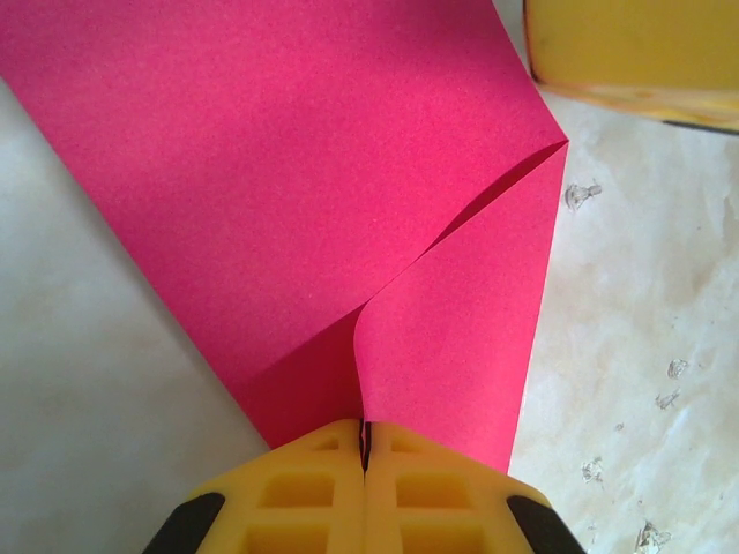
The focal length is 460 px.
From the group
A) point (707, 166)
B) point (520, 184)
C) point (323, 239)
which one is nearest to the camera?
point (323, 239)

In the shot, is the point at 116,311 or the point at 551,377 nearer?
the point at 116,311

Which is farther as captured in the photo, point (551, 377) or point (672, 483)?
point (672, 483)

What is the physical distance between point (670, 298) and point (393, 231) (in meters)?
0.104

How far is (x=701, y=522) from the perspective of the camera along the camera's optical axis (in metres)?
0.157

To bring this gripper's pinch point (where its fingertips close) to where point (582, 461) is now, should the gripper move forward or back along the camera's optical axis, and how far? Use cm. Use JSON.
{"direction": "forward", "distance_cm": 3.5}

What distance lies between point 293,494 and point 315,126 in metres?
0.066

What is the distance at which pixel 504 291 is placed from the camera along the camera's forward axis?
10.8cm

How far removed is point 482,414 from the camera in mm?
107

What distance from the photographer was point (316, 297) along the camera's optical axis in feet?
0.292

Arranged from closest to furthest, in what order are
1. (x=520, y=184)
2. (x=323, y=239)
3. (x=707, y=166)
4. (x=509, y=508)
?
(x=509, y=508)
(x=323, y=239)
(x=520, y=184)
(x=707, y=166)

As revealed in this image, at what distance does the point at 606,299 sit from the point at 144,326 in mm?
119

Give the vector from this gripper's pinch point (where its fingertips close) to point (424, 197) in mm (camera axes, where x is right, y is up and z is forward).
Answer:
(13, 52, 5)

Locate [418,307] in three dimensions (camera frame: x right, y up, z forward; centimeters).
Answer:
(1.2, -0.6, 9.8)

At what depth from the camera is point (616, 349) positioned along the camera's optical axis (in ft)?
0.434

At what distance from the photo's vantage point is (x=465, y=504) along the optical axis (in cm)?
6.7

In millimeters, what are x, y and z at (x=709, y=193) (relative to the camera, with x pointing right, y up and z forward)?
(115, 29, 149)

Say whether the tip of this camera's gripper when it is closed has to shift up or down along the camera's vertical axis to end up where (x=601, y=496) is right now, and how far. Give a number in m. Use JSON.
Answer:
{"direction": "down", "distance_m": 0.030}

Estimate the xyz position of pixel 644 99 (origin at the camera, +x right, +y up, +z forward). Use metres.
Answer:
(0.039, 0.025, 0.061)

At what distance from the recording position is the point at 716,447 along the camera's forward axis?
6.25 inches

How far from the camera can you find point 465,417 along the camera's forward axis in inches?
4.12

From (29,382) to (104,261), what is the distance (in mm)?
22

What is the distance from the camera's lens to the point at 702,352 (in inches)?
5.99

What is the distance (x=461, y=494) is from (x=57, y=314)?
0.070 meters

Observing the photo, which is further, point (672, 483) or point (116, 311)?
point (672, 483)

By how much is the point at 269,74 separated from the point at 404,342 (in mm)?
59

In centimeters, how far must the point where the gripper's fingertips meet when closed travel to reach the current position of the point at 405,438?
1.4
